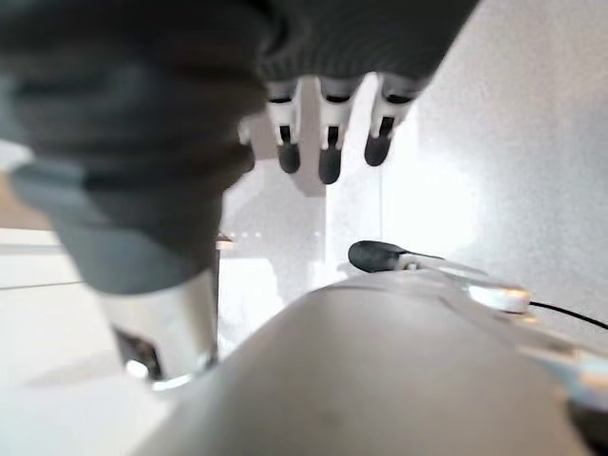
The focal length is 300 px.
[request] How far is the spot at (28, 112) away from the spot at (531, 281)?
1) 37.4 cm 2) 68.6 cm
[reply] 2
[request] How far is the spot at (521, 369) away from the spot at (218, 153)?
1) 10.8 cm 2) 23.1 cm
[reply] 1
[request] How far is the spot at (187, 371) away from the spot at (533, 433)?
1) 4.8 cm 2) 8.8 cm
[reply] 2
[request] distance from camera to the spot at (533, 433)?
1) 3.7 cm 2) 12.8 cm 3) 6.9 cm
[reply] 3
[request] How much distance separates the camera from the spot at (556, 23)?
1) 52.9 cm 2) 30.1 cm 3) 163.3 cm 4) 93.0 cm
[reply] 1
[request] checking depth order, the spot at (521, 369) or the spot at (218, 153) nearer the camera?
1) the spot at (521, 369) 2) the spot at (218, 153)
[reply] 2
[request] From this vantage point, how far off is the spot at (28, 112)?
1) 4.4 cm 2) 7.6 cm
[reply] 1
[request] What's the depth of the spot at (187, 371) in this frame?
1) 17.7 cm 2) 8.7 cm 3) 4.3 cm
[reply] 2
